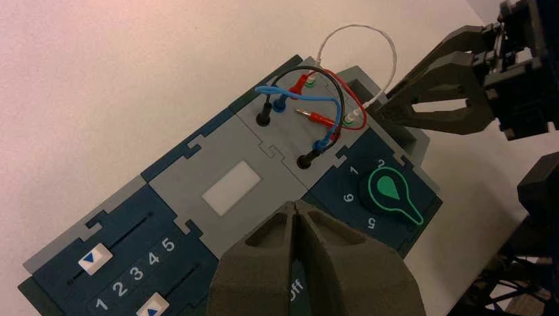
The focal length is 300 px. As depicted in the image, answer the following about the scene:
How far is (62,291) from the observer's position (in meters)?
0.206

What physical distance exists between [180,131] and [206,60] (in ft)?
0.347

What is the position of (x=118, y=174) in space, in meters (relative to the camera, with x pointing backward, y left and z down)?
(-0.319, 0.177, 0.018)

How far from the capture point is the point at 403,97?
0.746ft

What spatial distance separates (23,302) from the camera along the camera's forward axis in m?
0.268

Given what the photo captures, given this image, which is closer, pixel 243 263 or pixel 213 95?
pixel 243 263

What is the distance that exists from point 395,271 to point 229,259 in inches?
1.69

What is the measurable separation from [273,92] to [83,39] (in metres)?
0.274

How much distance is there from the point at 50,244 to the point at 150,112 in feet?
0.589

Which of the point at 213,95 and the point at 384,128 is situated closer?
the point at 384,128

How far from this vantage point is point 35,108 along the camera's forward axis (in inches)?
12.53

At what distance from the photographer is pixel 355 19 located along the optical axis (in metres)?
0.469

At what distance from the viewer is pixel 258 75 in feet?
1.304

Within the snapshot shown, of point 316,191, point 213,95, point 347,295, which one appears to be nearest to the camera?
point 347,295

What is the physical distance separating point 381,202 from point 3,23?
0.460 metres

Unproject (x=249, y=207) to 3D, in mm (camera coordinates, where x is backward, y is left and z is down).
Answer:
(-258, 26, 43)

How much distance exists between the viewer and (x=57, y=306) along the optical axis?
0.203 metres

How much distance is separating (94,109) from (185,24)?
0.163 metres

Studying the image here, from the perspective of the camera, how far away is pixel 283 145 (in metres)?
0.282

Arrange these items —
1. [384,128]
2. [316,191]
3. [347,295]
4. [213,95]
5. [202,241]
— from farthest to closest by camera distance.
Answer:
[213,95] > [384,128] > [316,191] > [202,241] > [347,295]

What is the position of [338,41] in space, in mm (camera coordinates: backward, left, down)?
(-447, -89, -175)

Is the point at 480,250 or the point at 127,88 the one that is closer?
the point at 127,88

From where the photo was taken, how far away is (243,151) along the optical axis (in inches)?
10.68
